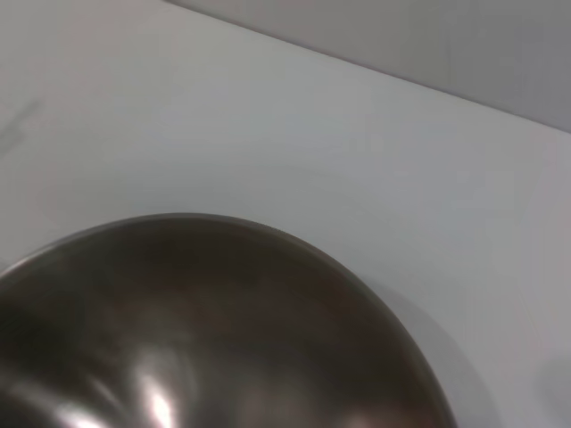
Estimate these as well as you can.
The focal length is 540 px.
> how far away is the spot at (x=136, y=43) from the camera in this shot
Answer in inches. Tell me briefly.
The depth of the spot at (x=136, y=43) is 17.0 in.
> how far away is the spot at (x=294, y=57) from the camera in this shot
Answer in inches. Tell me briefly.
The depth of the spot at (x=294, y=57) is 16.0 in.
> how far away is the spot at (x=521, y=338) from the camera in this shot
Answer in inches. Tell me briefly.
The depth of the spot at (x=521, y=338) is 10.8 in.
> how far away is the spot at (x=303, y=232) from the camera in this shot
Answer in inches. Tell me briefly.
The depth of the spot at (x=303, y=232) is 12.6 in.
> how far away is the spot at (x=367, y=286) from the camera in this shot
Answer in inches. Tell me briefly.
The depth of the spot at (x=367, y=286) is 11.7 in.
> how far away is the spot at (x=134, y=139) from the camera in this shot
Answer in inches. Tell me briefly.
The depth of the spot at (x=134, y=139) is 14.7 in.
